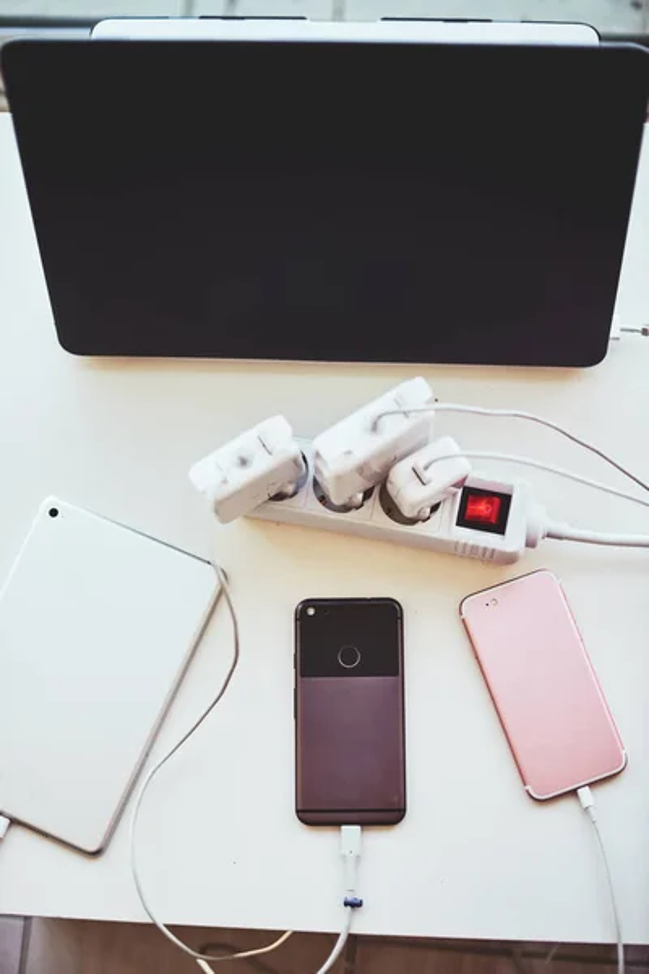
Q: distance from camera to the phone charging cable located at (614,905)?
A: 930mm
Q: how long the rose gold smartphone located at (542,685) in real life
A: 138mm
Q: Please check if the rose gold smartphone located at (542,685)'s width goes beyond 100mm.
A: No
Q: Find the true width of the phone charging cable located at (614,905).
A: 3mm
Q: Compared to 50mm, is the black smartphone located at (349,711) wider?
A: Yes
